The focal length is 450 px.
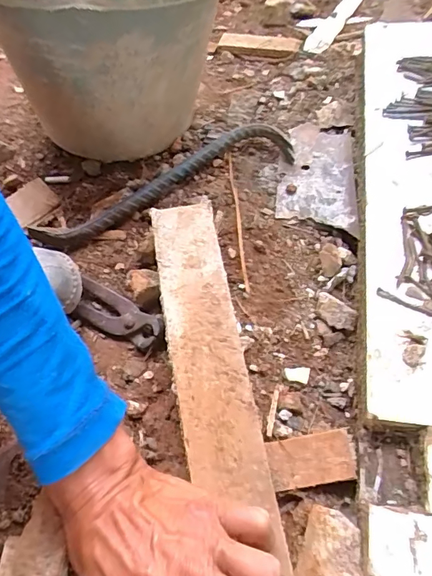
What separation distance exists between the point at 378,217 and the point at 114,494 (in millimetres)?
310

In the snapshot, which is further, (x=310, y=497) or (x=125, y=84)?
(x=125, y=84)

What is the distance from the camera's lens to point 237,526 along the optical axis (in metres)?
0.26

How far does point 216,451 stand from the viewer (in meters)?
0.32

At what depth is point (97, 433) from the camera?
11.00 inches

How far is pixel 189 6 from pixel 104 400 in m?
0.34

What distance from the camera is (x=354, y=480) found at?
329mm

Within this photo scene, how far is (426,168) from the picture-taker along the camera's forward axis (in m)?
0.43

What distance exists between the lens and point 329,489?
0.33 metres

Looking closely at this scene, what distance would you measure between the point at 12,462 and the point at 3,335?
15.4 cm

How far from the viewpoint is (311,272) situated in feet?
1.43

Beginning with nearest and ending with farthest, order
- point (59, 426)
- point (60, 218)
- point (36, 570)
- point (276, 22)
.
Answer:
point (59, 426) → point (36, 570) → point (60, 218) → point (276, 22)

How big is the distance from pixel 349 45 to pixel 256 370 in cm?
52.7

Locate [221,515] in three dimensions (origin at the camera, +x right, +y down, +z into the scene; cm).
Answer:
(0.4, 13.5, 26.9)

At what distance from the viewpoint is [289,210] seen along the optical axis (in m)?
0.47

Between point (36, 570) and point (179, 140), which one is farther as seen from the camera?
point (179, 140)

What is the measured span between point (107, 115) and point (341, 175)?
25.6cm

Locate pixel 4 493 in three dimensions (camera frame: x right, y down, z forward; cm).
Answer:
(-16.3, 15.8, 34.9)

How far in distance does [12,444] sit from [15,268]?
0.18m

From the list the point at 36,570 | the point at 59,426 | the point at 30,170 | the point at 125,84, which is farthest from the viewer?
the point at 30,170

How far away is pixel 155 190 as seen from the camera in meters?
0.49

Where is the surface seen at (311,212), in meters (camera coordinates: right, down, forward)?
(0.097, -0.077, 0.460)

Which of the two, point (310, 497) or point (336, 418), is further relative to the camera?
point (336, 418)
